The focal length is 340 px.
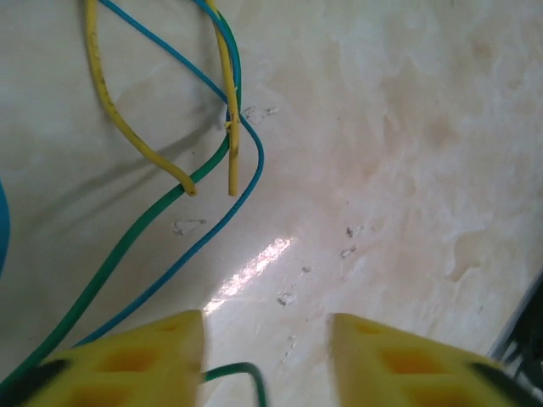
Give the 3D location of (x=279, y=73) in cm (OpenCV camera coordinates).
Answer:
(0.6, -5.5, 13.8)

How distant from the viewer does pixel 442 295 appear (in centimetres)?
19.6

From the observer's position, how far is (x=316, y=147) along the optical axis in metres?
0.148

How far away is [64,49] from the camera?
10.1cm

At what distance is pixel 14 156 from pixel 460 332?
24.2 cm

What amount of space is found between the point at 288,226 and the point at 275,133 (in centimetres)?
3.9

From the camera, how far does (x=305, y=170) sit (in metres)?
0.146

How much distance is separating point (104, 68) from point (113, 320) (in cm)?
8.3

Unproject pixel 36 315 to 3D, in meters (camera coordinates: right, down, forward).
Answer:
(-0.069, 0.033, 0.100)

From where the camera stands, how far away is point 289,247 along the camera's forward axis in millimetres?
143

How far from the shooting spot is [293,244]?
14.4 centimetres

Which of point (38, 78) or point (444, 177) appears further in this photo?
point (444, 177)

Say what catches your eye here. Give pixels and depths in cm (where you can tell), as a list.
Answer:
- counter [407, 170]: 17.8 cm
- cables [232, 127]

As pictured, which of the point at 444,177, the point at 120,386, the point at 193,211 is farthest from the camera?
the point at 444,177

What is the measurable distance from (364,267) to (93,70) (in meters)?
0.140

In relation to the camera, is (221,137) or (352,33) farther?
(352,33)

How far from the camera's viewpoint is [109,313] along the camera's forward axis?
0.110 m

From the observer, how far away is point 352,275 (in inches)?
6.34
